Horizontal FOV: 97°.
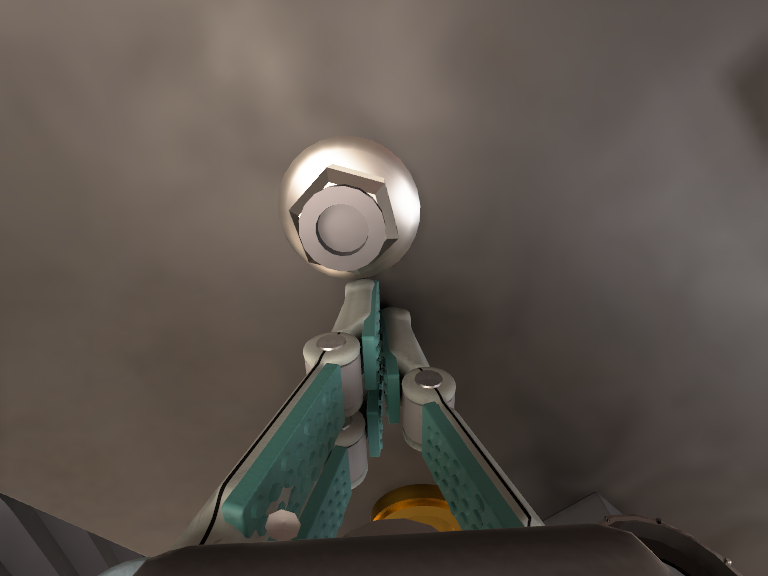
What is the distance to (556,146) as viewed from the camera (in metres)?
0.118

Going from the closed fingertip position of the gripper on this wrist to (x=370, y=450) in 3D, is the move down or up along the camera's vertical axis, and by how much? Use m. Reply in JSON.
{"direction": "down", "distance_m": 0.029}

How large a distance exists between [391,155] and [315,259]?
4.5 cm

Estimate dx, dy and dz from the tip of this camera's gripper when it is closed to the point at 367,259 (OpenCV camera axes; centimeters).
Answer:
(-0.4, -3.1, -2.6)

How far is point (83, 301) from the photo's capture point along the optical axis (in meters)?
0.141

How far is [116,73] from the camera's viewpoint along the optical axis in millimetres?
108

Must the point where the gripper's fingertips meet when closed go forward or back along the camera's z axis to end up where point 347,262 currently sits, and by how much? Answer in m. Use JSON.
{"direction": "back", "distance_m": 0.026}

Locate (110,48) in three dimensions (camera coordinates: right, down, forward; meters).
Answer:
(-0.085, -0.075, 0.105)

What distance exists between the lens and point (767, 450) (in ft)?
0.590

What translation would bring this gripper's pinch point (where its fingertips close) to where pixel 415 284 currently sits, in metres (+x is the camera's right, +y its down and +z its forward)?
(0.014, -0.024, 0.008)

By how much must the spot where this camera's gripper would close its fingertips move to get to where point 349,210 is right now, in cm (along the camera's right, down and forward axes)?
(-0.9, -4.6, -2.8)

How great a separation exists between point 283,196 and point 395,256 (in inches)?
1.80

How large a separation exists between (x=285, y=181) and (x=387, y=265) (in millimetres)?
47

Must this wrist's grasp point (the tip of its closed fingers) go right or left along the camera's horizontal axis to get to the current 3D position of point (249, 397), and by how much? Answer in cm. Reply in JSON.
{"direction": "left", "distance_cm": 6.3}

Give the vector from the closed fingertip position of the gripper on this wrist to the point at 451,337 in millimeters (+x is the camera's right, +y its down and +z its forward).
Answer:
(31, -1, 19)

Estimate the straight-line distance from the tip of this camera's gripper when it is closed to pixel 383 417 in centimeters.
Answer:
5.6

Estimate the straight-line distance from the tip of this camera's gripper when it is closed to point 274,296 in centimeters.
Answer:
4.9

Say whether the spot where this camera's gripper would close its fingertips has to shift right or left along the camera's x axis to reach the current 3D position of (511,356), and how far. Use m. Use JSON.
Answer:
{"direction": "right", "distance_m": 0.059}

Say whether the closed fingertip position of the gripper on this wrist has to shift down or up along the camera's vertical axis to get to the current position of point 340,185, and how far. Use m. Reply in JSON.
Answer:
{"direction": "up", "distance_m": 0.052}

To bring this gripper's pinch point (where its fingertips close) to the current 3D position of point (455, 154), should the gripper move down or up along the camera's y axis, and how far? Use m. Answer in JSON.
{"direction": "up", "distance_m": 0.069}
